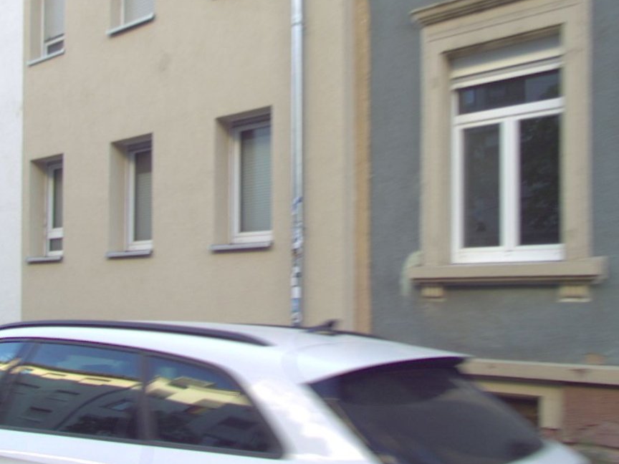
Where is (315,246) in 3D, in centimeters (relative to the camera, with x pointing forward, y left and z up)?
(699, -4, -14)

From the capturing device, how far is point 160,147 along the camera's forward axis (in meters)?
8.36

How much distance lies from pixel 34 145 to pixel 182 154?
2.97 metres

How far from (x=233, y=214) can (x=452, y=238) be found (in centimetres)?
258

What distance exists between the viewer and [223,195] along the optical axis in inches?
311

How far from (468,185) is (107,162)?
4.59 metres

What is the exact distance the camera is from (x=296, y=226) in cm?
712

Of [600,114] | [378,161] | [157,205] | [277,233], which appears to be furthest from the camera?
[157,205]

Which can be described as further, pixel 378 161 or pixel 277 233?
pixel 277 233

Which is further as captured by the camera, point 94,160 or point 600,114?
point 94,160

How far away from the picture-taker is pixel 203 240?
25.8 ft

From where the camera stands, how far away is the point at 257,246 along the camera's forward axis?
7.45m

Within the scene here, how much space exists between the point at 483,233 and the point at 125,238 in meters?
4.56

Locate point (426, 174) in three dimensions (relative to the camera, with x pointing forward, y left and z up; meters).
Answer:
(6.54, -1.02, 0.49)

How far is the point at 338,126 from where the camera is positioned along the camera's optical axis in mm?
6949

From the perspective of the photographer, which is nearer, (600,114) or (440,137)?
(600,114)

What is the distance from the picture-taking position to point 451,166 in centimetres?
653

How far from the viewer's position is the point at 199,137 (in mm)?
7981

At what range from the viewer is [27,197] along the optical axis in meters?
9.90

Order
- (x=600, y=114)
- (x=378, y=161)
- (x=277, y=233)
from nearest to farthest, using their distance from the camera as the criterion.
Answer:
1. (x=600, y=114)
2. (x=378, y=161)
3. (x=277, y=233)

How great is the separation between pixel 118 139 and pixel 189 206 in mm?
1544

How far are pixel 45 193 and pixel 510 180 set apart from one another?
661 cm

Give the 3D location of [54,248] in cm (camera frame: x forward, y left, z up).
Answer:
(1006, 372, -22)
